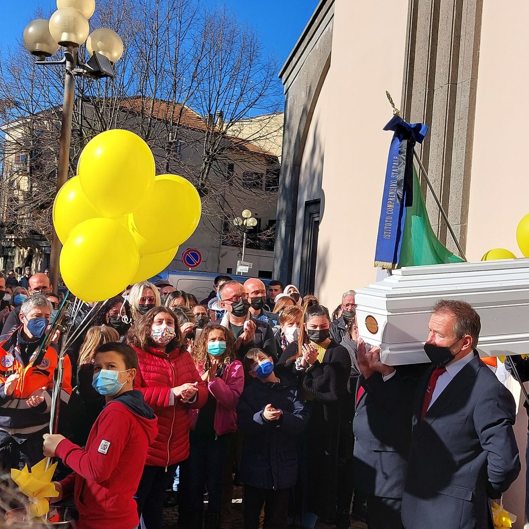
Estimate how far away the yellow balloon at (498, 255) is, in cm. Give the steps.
Opposite edges: (481, 259), (516, 256)
Actual span ~ 29.8 cm
Apparent span = sqrt((516 - 481)**2 + (259 - 256)**2) = 35 px
Focal length ~ 690 px
Depth = focal length * actual span / apparent span = 690 * 29.8 / 35 = 587.5 cm
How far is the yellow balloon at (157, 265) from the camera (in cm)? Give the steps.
Opposite edges: (131, 283), (177, 247)
Actual span ~ 39.8 cm
Apparent span = sqrt((177 - 131)**2 + (283 - 247)**2) = 58 px
Depth = focal length * actual span / apparent span = 690 * 39.8 / 58 = 473.5 cm
